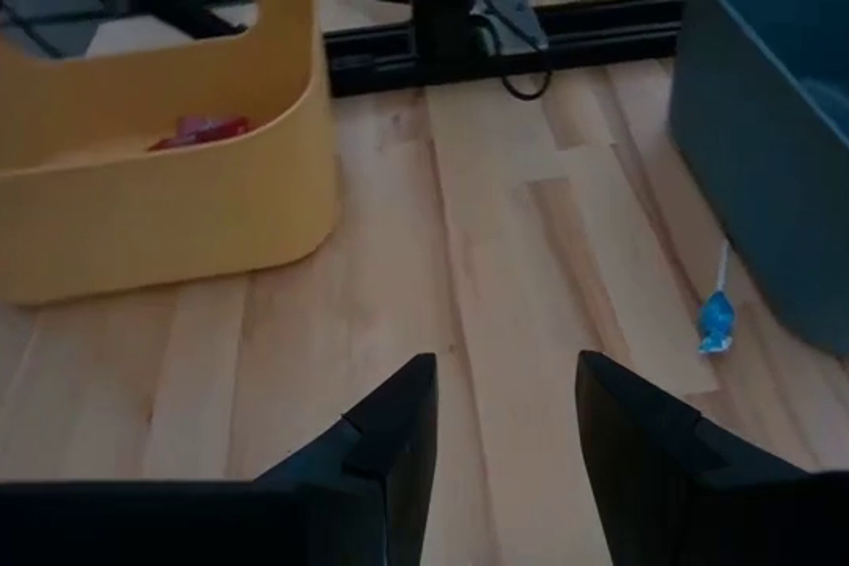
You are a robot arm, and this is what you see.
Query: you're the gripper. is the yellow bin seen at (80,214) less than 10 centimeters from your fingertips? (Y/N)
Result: N.
